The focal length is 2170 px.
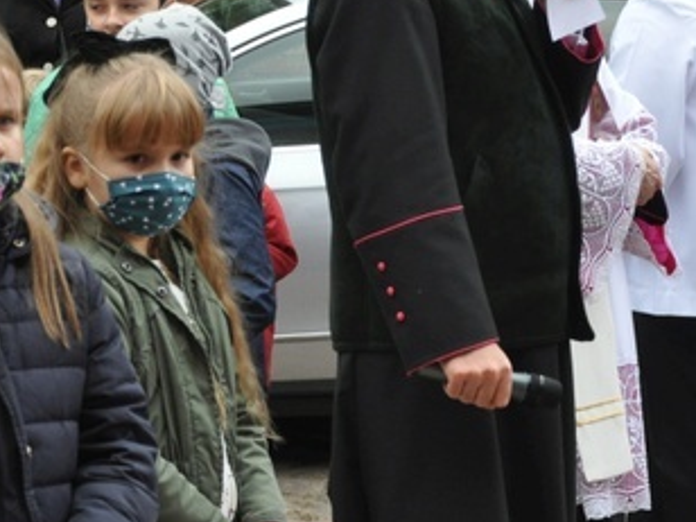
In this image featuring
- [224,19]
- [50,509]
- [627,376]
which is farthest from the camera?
[224,19]

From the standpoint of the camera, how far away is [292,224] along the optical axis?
7267 mm

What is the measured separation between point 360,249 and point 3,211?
686 millimetres

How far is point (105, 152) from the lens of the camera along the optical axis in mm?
3704

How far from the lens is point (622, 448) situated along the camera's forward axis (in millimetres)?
4768

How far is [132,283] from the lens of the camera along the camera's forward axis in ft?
12.1

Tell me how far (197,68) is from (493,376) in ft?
4.13

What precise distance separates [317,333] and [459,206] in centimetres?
377

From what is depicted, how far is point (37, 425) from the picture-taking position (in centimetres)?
320

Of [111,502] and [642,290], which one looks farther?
[642,290]

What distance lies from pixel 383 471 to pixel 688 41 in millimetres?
2251

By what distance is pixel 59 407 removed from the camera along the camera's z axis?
3231mm

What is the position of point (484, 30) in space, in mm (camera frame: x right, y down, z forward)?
(242, -409, 3849)

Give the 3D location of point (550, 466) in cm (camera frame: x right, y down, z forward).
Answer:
(37, 38, 400)

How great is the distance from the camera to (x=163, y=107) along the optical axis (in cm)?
371

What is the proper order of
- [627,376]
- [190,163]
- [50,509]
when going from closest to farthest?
1. [50,509]
2. [190,163]
3. [627,376]

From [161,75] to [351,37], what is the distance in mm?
331

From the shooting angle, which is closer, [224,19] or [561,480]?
[561,480]

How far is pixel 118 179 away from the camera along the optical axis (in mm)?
3700

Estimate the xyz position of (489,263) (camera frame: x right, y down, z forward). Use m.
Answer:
(0.25, 0.00, 3.88)

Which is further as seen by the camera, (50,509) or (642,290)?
(642,290)

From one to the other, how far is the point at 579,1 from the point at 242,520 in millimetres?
1096

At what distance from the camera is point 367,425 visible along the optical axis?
3911 mm
